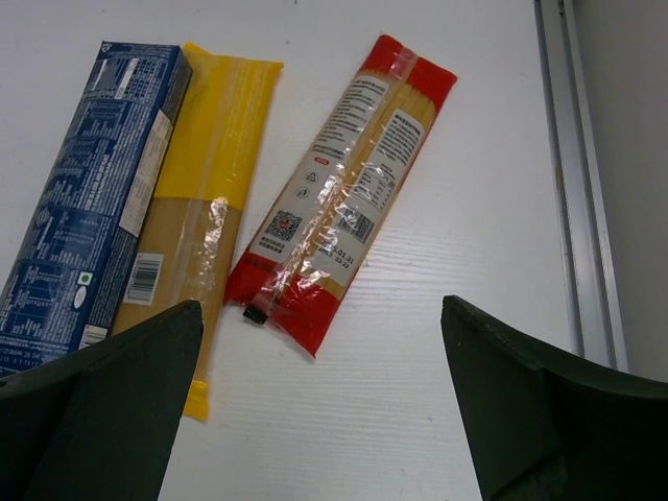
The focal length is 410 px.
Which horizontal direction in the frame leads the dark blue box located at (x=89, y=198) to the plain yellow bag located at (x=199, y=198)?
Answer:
Right
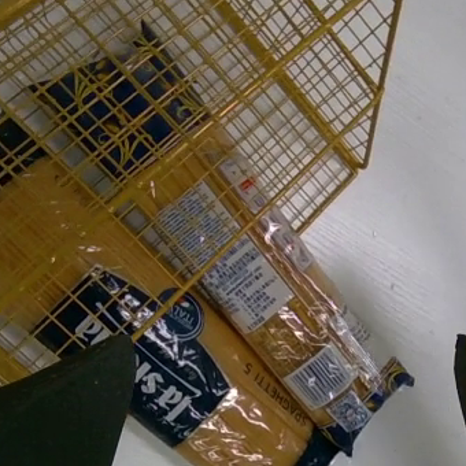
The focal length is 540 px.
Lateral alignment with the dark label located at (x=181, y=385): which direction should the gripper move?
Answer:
Left
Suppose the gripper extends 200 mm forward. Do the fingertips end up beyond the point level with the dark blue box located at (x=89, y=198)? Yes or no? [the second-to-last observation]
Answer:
Yes
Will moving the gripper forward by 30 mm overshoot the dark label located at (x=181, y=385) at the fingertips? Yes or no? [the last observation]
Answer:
No
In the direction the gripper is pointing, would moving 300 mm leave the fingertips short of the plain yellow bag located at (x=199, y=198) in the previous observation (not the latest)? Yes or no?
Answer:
No
